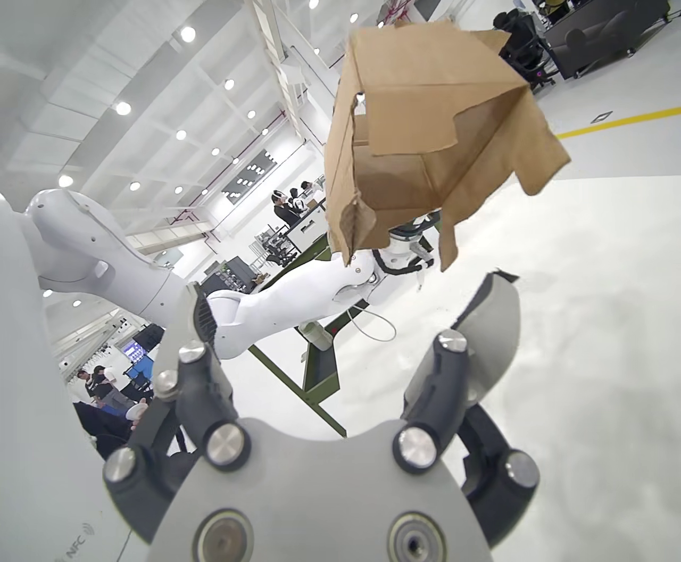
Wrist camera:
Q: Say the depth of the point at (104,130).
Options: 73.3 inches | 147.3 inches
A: 147.3 inches
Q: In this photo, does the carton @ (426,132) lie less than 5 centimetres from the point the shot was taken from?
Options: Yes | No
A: No
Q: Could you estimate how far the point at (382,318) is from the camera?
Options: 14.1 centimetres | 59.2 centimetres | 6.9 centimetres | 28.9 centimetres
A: 59.2 centimetres
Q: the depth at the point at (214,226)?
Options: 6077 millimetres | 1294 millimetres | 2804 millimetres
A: 6077 millimetres
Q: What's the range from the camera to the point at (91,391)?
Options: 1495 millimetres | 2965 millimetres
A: 2965 millimetres
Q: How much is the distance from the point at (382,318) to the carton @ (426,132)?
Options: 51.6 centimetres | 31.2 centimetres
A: 51.6 centimetres
